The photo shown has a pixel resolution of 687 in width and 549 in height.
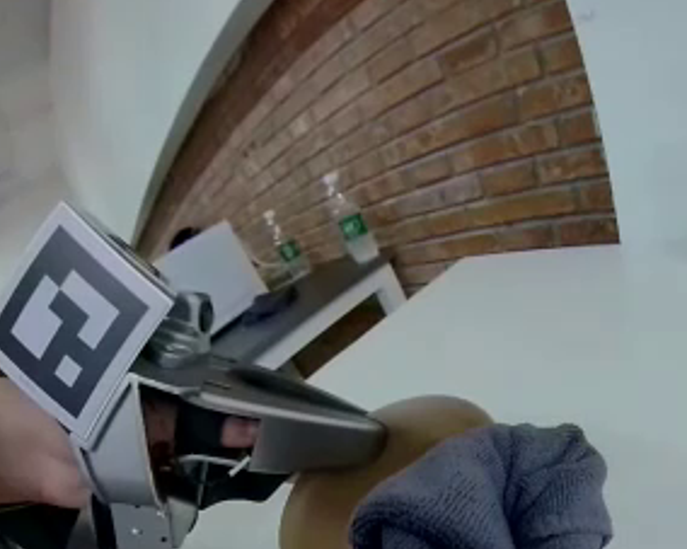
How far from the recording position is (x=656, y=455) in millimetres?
119

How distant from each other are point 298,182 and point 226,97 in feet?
1.326

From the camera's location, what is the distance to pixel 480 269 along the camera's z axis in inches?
19.07

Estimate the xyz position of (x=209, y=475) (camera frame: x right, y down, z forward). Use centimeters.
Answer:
(-7.9, 10.1, 18.8)

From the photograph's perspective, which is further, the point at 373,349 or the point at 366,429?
the point at 373,349

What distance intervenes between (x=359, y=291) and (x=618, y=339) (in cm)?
70.7

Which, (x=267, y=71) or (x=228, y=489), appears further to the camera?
(x=267, y=71)

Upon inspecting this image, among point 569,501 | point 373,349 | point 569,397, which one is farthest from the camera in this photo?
point 373,349

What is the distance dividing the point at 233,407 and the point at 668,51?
44.1 centimetres

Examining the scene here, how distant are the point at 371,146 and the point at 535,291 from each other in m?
0.617

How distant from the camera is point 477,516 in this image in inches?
2.87

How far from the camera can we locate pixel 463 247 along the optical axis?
790 millimetres

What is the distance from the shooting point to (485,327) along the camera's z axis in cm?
33.2

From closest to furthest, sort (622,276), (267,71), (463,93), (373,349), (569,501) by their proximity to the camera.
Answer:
1. (569,501)
2. (622,276)
3. (373,349)
4. (463,93)
5. (267,71)

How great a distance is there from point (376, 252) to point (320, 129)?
0.342 meters

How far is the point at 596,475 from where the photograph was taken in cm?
8.0

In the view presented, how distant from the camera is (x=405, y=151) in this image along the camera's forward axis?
0.798 meters

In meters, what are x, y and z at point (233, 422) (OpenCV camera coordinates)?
(-0.051, 0.061, 0.159)

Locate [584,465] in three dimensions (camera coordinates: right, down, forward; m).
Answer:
(0.070, 0.057, 0.083)

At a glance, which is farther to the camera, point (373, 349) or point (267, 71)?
point (267, 71)

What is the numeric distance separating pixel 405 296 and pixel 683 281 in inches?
31.33

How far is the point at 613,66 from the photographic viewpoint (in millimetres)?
296

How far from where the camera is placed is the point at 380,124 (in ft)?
2.680
